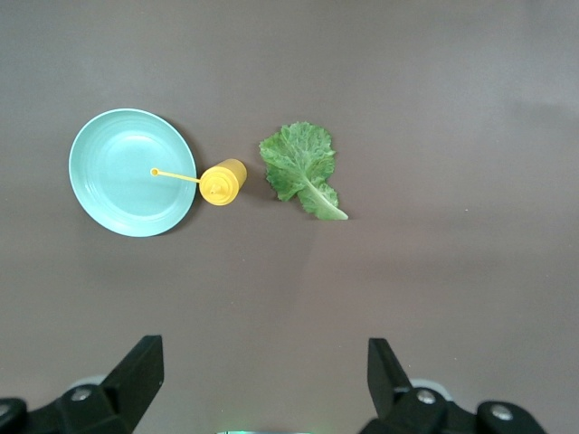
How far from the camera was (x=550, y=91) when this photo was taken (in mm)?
534

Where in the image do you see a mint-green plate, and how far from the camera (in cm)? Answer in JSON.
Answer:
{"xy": [132, 173], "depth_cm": 56.0}

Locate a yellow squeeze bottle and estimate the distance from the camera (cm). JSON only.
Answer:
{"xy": [222, 181], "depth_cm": 41.5}

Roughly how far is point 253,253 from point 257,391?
274 millimetres

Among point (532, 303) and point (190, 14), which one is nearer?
point (190, 14)

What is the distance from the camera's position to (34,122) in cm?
54.7

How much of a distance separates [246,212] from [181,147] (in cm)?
14.3

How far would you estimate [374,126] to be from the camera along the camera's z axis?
547mm

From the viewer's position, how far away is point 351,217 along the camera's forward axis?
581mm

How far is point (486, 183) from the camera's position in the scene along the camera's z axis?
0.567m

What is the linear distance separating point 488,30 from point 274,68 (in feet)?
1.060

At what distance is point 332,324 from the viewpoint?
62.5 cm

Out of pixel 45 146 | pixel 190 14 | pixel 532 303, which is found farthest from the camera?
pixel 532 303

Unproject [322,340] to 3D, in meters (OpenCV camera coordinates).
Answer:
(0.056, 0.221, 0.632)

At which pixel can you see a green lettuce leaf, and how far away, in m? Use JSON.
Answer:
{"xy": [300, 166], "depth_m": 0.539}

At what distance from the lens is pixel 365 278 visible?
605 millimetres

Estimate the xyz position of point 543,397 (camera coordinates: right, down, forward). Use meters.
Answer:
(0.476, 0.339, 0.658)

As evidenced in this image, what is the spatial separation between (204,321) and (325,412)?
293mm

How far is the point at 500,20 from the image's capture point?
0.512m

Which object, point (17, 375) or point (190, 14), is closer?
point (190, 14)
